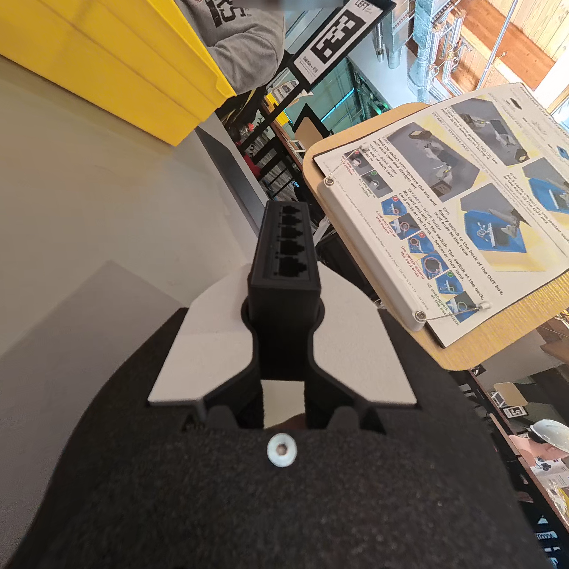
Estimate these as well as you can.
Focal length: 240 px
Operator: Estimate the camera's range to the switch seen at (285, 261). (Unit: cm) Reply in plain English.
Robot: The switch seen at (285, 261) sits about 9.2 centimetres away.
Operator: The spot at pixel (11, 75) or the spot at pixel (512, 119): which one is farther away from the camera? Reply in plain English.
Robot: The spot at pixel (512, 119) lies farther out.
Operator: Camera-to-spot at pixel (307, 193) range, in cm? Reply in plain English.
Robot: 238.0 centimetres from the camera.
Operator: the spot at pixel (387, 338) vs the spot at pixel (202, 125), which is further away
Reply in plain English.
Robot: That's the spot at pixel (202, 125).
